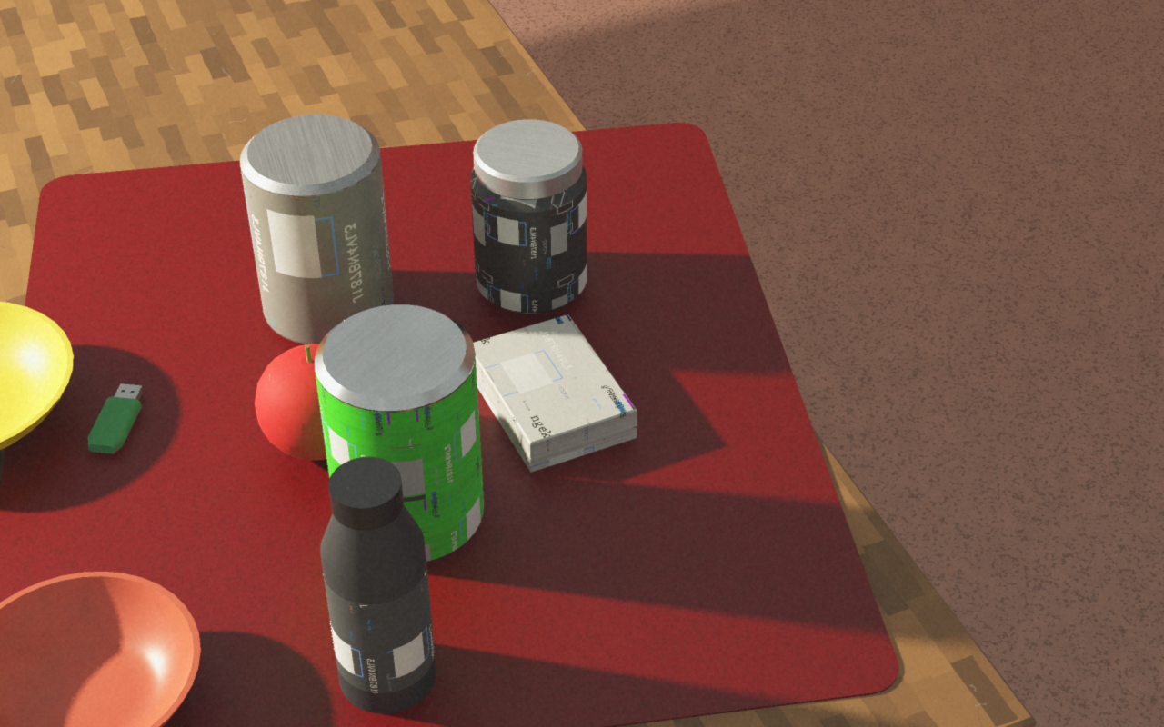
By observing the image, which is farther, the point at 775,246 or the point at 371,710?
the point at 775,246

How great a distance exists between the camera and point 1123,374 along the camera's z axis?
2.124 metres

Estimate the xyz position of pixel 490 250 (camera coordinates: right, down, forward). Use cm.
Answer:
(-5.1, -6.3, 97.2)

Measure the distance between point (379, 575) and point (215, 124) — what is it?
50.8 cm

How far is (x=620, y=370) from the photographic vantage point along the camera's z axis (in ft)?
3.157

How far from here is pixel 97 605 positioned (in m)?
0.815

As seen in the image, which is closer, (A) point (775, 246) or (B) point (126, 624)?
(B) point (126, 624)

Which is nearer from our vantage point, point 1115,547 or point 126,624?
point 126,624

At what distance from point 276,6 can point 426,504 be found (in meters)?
0.562

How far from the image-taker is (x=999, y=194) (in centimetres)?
240.4

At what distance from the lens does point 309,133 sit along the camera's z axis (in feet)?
3.087

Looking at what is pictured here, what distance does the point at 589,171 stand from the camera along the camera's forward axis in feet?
3.623

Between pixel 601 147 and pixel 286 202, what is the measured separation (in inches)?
10.91

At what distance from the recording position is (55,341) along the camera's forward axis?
3.101 feet

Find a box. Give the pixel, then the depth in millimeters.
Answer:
(552, 393), 917 millimeters

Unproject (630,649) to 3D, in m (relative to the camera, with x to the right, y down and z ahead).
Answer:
(0.023, 0.133, 0.815)

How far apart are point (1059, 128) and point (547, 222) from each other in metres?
1.744

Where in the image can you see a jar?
[529,215]

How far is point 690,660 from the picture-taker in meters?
0.811
